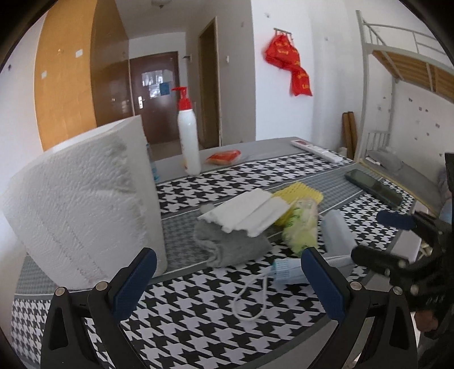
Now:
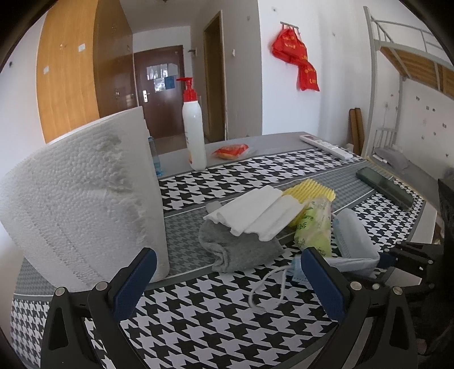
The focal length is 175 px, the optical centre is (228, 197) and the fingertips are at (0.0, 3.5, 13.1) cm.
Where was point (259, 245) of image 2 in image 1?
[248, 242]
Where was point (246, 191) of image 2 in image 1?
[238, 194]
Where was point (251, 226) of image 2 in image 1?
[241, 223]
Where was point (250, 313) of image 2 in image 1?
[242, 304]
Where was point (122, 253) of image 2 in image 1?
[125, 248]
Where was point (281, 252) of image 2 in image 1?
[270, 248]
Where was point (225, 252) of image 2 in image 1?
[218, 249]
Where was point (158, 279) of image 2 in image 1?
[157, 274]
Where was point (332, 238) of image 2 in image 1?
[319, 236]
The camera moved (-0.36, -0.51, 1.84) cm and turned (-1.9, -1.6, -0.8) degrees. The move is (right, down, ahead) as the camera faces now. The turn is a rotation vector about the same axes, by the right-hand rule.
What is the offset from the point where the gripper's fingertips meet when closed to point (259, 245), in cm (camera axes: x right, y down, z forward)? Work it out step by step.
In image 1: (248, 242)
Lens distortion: small
With the camera's turn undone = (248, 242) rotated by (1.9, 1.6, 0.8) degrees = (252, 236)
Shift in y = 236 - 245 = -9 px, too small to triangulate
Depth ~ 16.6 cm
Right of the camera ~ 3.0 cm
Down from the camera ~ 4.8 cm
From the fingertips = (right, down, depth) - fingertips = (3.0, 4.8, 16.6) - (0.0, 3.5, 13.1) = (3.0, 1.3, 3.5) cm
Would the fingertips close on that exact spot? no
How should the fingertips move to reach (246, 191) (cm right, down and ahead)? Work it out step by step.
In image 1: (238, 194)
Lens distortion: small
With the camera's turn undone = (238, 194) rotated by (1.9, 1.6, 0.8) degrees = (243, 188)
Shift in x = 243 - 246 = -3 px, too small to triangulate
Depth ~ 28.7 cm
Right of the camera = (x - centre x) * depth / focal length = (246 - 228) * 28.7 / 175 = 3.0 cm
Down from the camera = (y - centre y) * depth / focal length = (191 - 197) * 28.7 / 175 = -1.0 cm
From the fingertips = (right, down, depth) - fingertips = (3.0, -1.0, 28.7) - (0.0, 3.5, 13.1) = (3.0, -4.5, 15.6) cm
Would the fingertips close on that exact spot? no
